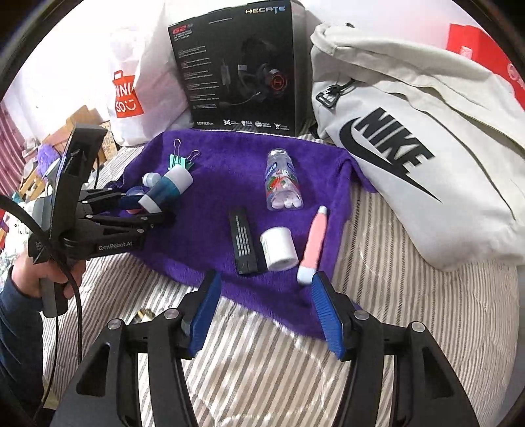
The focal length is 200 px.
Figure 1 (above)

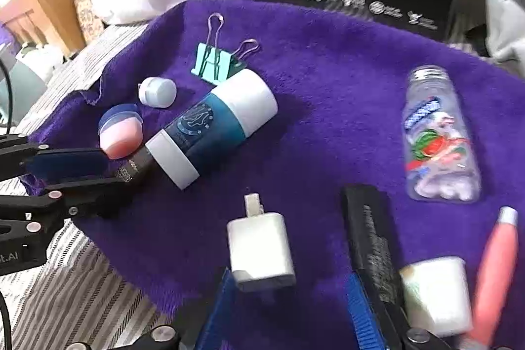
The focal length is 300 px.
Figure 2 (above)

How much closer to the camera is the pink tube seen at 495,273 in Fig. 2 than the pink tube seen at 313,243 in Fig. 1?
68 millimeters.

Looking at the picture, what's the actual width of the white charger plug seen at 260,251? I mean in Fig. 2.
25 millimeters.

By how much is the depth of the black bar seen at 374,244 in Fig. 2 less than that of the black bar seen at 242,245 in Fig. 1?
58 millimeters.

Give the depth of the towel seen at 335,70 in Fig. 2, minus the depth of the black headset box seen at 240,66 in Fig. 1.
-31 millimeters.

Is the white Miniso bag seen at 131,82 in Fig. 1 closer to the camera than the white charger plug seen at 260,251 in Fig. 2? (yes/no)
No.

